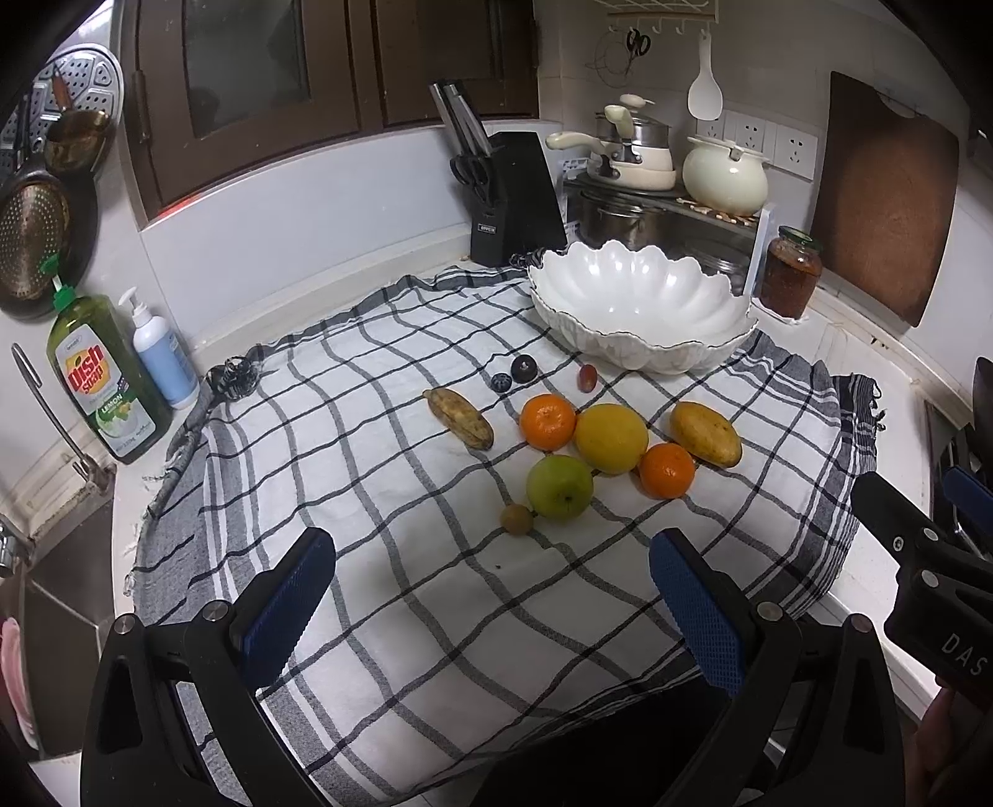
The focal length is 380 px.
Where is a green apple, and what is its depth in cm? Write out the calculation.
Pixel: (560, 483)
Opposite edges: (526, 487), (593, 487)
Apparent span = 593 - 526 = 67 px
True span ≈ 4.8 cm
Distance = focal length × true span / apparent span = 380 × 4.8 / 67 = 27.2 cm
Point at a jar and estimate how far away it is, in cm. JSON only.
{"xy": [794, 267], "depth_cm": 42.8}
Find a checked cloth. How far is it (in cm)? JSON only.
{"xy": [457, 642], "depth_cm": 22.0}
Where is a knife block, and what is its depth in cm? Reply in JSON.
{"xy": [522, 220], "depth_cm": 56.4}
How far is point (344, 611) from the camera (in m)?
0.235
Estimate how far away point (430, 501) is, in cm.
30.1
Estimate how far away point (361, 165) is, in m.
0.459
